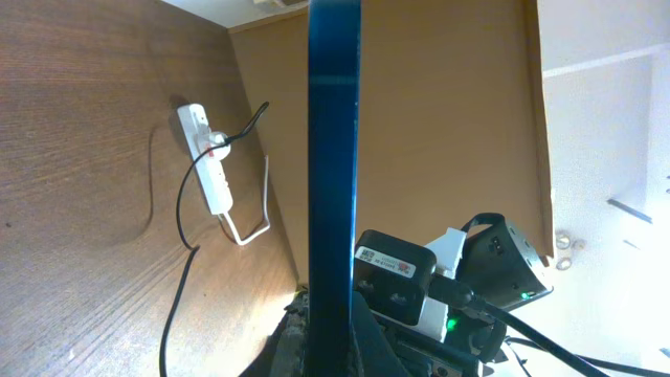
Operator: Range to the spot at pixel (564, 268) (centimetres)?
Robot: I'd say 268.3 centimetres.
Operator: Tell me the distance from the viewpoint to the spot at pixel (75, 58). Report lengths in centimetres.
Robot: I'd estimate 39.7 centimetres.
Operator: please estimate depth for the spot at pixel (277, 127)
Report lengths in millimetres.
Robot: Estimated at 991 millimetres.
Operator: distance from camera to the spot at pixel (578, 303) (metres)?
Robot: Somewhere near 2.741 metres.
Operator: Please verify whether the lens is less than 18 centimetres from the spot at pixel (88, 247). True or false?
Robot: false
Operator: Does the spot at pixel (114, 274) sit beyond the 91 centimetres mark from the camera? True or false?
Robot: false
